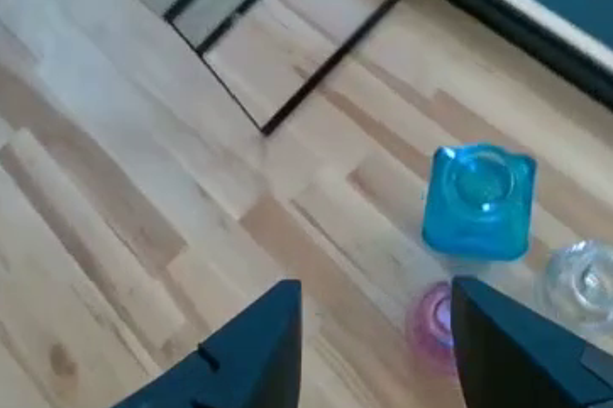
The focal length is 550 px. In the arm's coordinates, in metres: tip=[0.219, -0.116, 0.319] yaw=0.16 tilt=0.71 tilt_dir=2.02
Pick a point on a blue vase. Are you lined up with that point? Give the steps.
Blue vase: pixel (478, 205)
Spot straight below the gripper: (444, 364)
Offset right in the image ≈ 0.031 m
Offset up in the image ≈ 0.090 m
Image right, in the arm's axes = (cos(yaw), sin(yaw)) = (cos(0.16), sin(0.16)) = (0.987, 0.159)
Image up, in the arm's axes = (-sin(yaw), cos(yaw)) = (-0.159, 0.987)
Move = offset right * image right + offset up * image up = 0.031 * (0.987, 0.159) + 0.090 * (-0.159, 0.987) = (0.016, 0.094) m
Target = tip + move = (0.219, -0.116) + (0.016, 0.094) = (0.235, -0.022) m
Distance to move = sqrt(0.016^2 + 0.094^2) = 0.095 m
Lined up (within 0.02 m)? 0.095 >= 0.02, so no
